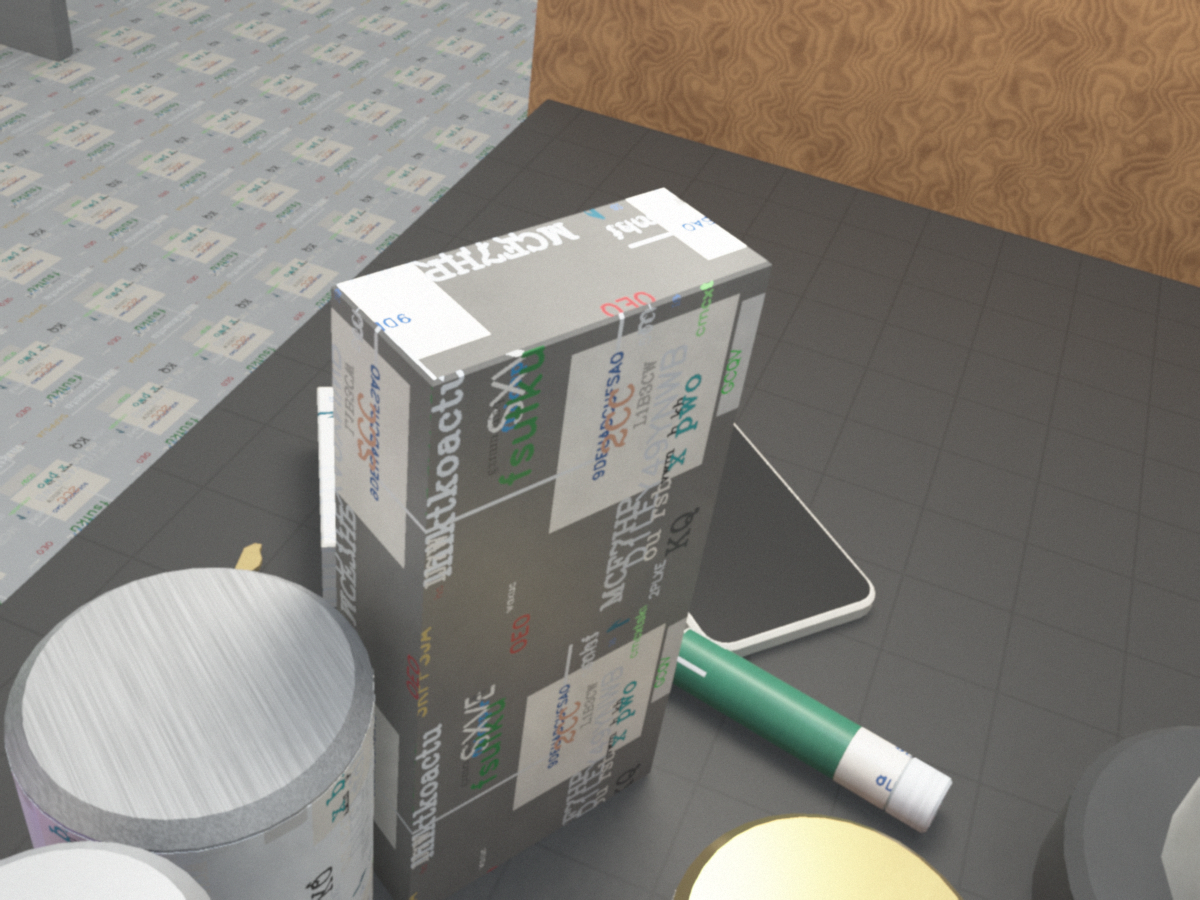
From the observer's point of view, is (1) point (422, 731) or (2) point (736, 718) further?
(2) point (736, 718)

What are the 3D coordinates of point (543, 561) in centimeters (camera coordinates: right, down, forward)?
(-1.3, 2.5, 29.0)

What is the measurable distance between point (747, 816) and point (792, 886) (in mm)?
57

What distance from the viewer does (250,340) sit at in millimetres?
1603

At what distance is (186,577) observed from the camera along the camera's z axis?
0.951ft

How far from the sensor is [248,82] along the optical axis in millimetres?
2135

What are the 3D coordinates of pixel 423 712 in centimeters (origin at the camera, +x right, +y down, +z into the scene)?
(-4.0, 6.0, 29.4)

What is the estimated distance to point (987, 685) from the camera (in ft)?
1.450

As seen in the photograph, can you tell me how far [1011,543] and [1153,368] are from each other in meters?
0.165

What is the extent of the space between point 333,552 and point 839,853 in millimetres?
182

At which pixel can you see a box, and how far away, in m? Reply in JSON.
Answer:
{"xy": [529, 514], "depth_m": 0.276}

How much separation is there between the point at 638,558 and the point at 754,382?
25.7cm

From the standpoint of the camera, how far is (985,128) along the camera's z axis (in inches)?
26.18

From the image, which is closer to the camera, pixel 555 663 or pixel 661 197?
pixel 661 197

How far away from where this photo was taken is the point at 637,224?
28.4cm

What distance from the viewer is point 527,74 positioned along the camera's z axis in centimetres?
228.7

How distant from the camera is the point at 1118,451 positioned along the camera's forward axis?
0.553 m

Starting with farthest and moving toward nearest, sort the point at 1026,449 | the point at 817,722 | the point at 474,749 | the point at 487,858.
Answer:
1. the point at 1026,449
2. the point at 817,722
3. the point at 487,858
4. the point at 474,749
